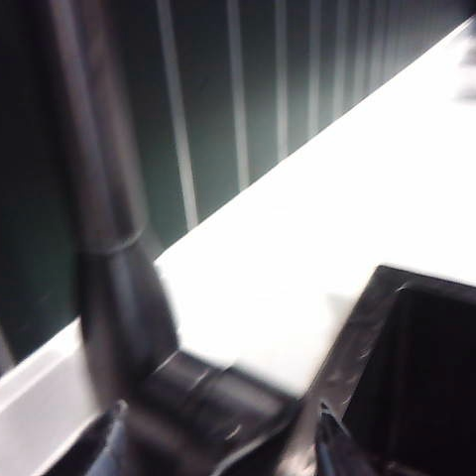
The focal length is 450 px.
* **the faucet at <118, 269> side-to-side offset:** left 4.3 cm
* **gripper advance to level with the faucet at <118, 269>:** 7.0 cm
